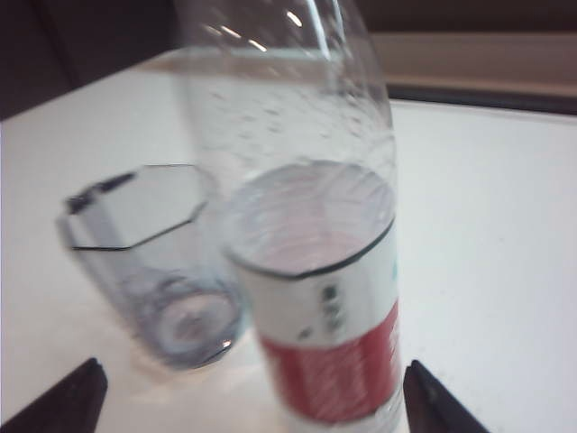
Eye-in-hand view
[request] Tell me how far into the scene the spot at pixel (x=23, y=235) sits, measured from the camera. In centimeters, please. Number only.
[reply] 40.7
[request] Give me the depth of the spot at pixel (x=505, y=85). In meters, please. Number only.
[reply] 0.508
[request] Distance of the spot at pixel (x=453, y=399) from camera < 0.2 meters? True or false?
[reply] True.
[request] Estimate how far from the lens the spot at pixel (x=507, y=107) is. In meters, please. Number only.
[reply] 0.458
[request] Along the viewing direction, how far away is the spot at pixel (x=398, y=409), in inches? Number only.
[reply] 7.9
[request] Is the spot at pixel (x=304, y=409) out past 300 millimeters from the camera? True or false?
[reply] False.
